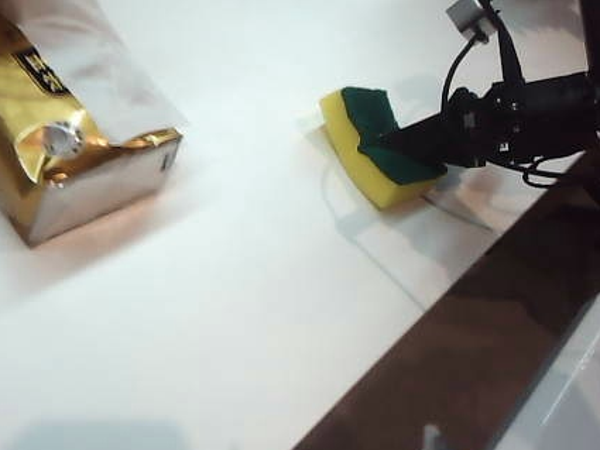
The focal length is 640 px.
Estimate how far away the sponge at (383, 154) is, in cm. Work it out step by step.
True size: about 10.6 cm
Endpoints: (334, 91), (415, 196)
Size in pixels = sqrt((415 - 334)^2 + (196 - 91)^2) = 133 px
Distance = focal length * true size / size in pixels = 640 * 10.6 / 133 = 51.0 cm
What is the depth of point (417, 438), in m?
1.289
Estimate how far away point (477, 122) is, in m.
0.465
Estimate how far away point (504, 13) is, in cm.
81.6
